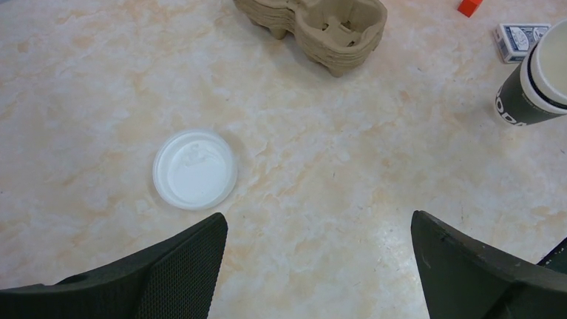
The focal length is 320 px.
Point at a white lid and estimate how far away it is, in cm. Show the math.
Pixel: (194, 168)
Endpoints: (153, 169), (236, 169)
Size in the image = 236 - 153 = 83 px
Real size ~ 9.4 cm
Depth = focal length * real size / size in the image = 320 * 9.4 / 83 = 36.2 cm
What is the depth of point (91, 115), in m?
0.407
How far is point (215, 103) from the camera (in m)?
0.430
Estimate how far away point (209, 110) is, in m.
0.425
